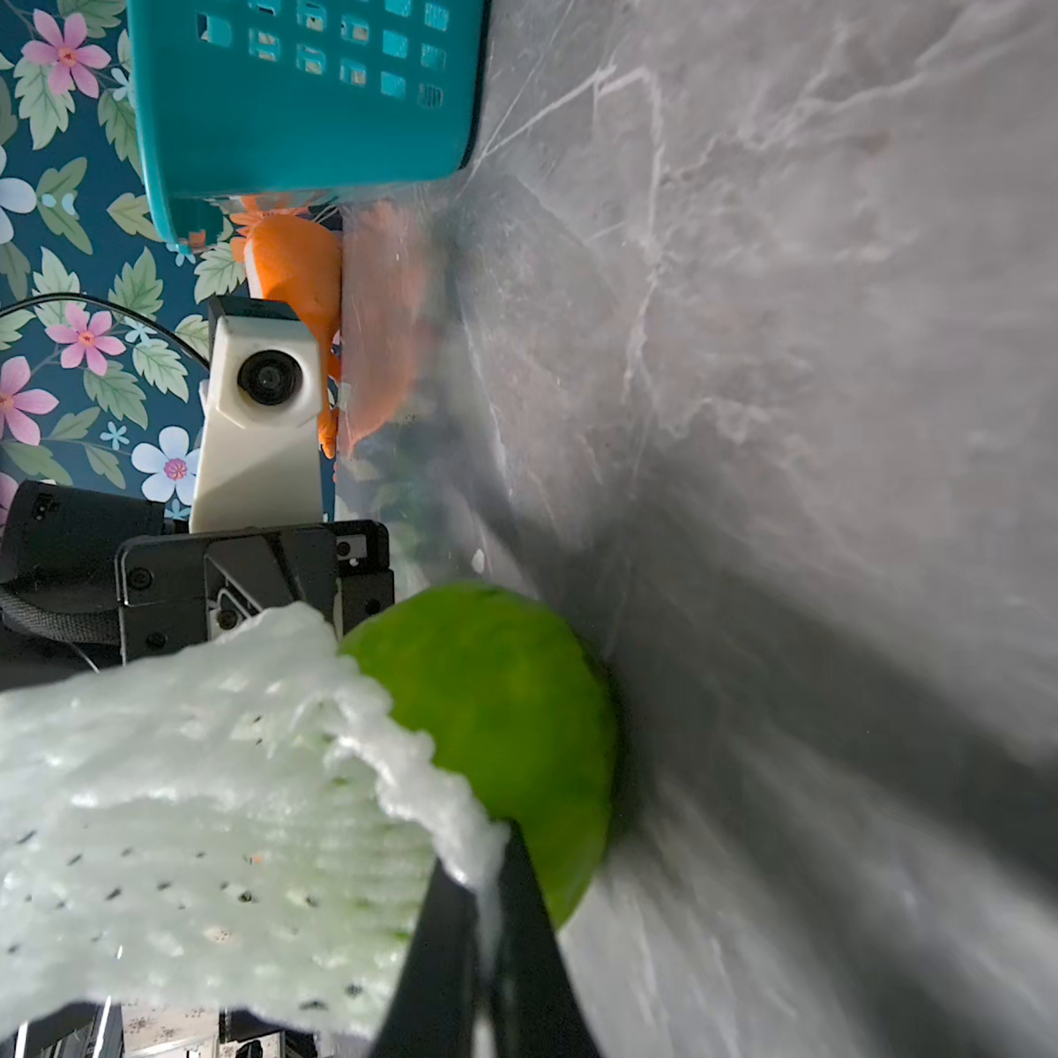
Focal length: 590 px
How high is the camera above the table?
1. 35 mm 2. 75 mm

2

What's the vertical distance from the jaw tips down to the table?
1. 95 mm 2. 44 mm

2

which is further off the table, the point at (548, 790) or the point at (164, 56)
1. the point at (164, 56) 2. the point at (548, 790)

1

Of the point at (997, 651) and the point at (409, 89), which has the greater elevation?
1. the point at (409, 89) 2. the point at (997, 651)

1

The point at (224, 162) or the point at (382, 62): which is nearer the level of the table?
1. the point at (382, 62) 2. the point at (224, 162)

1

